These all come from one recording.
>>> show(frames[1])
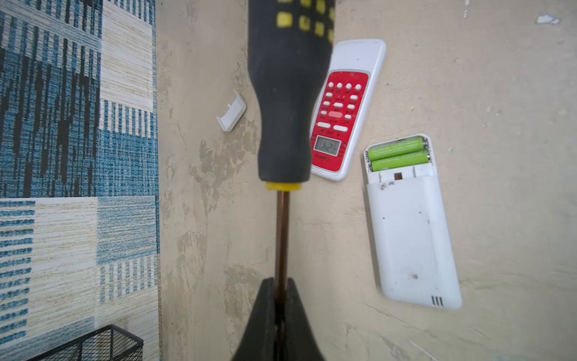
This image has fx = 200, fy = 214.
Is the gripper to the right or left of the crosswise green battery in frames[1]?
left
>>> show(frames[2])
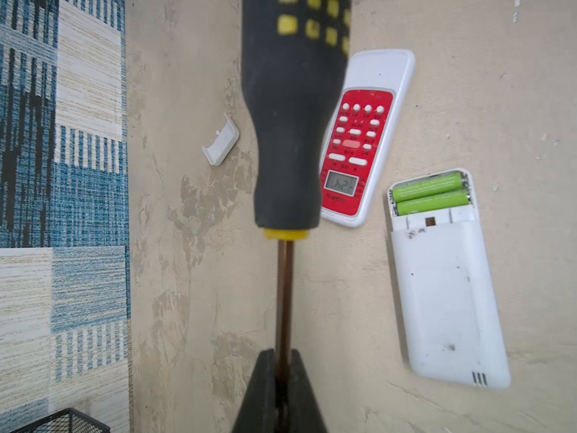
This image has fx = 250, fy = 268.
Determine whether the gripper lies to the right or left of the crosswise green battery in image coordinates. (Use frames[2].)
left
